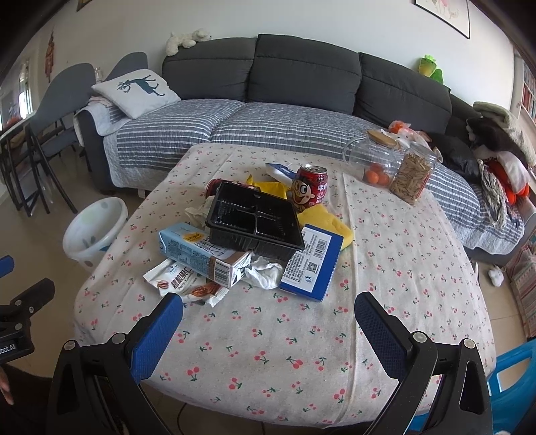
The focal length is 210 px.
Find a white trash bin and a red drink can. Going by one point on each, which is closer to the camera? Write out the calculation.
White trash bin: pixel (92, 231), depth ≈ 39.7 cm
Red drink can: pixel (310, 184), depth ≈ 34.0 cm
Compare the depths: 34.0 < 39.7
Closer: red drink can
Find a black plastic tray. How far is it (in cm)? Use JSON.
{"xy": [244, 218], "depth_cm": 26.6}
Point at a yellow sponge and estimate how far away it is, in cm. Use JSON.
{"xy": [317, 216], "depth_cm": 32.5}
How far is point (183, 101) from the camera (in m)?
0.863
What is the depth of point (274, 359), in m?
0.195
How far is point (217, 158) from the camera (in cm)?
51.0
